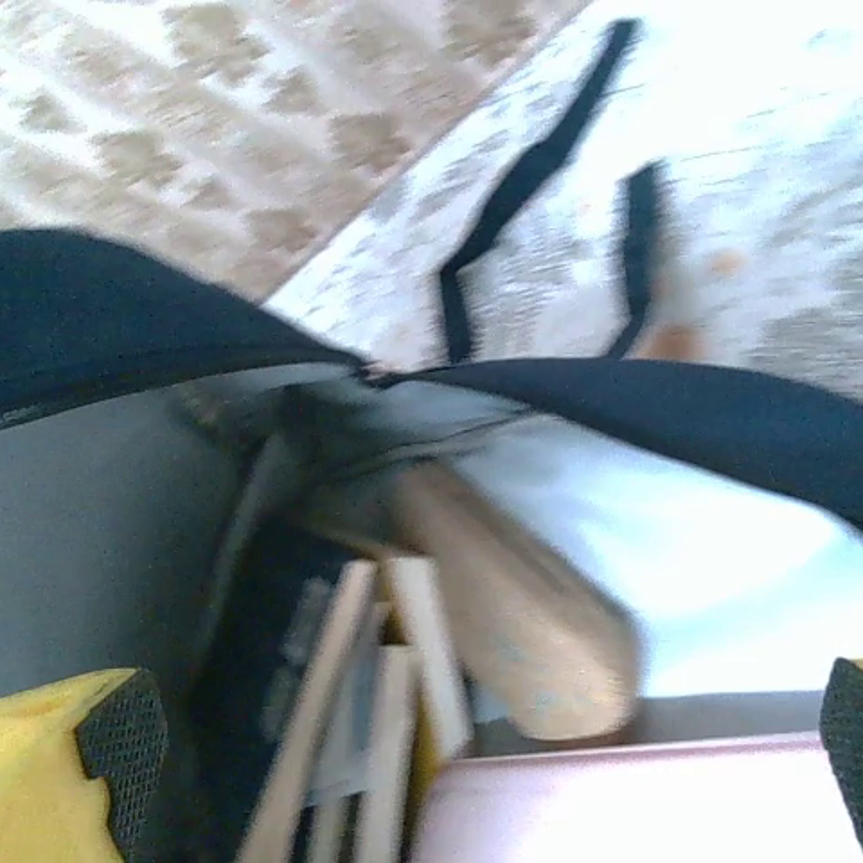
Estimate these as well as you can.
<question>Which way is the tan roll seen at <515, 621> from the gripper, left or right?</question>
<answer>Easy: right.</answer>
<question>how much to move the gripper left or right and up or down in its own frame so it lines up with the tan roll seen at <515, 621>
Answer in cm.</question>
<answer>Move 1 centimeter to the right and 12 centimeters down.</answer>
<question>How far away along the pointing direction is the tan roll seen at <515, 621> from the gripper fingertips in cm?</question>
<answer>Approximately 16 centimeters.</answer>
